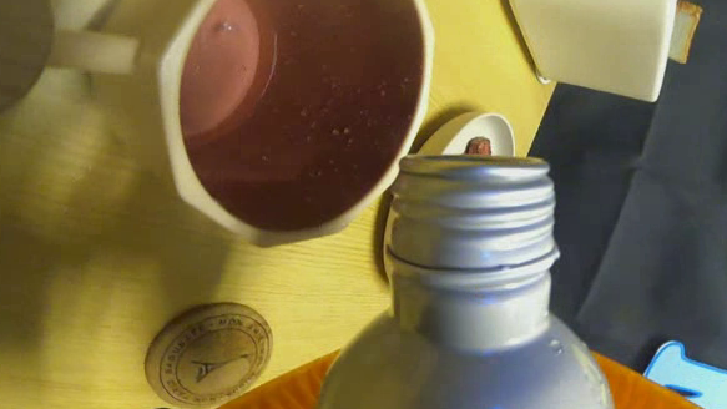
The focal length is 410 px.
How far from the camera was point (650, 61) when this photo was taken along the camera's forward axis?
0.32 meters

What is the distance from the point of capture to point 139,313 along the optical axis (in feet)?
0.62

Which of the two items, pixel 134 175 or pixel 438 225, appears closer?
pixel 438 225

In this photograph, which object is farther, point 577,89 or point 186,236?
point 577,89

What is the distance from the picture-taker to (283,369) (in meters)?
0.28

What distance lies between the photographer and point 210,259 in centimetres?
21.8

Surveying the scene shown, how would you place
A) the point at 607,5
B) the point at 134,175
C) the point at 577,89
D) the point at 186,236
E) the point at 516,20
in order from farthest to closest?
the point at 577,89
the point at 516,20
the point at 607,5
the point at 186,236
the point at 134,175

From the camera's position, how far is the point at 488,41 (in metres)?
0.35

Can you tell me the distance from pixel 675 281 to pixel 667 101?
356mm

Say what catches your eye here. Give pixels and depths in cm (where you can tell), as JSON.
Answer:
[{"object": "orange ribbed disc", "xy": [273, 407], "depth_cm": 10.0}, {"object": "small round cork coaster", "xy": [207, 354], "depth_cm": 22.7}, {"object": "yellow wooden table", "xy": [35, 262]}, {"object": "small white dish", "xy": [468, 130], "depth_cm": 35.4}, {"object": "silver metal bottle", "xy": [468, 399], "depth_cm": 6.7}, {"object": "cream faceted cup", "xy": [186, 87]}]

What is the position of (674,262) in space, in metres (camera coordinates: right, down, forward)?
(0.474, 0.112, 0.498)

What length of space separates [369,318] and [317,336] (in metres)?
0.06

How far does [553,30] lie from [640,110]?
34.3 cm

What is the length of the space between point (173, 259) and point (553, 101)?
659 mm

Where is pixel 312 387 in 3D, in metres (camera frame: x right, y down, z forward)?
(-0.018, 0.062, 0.111)

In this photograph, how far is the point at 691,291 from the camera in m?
0.47

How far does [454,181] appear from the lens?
7.1cm

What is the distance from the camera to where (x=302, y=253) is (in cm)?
27.1
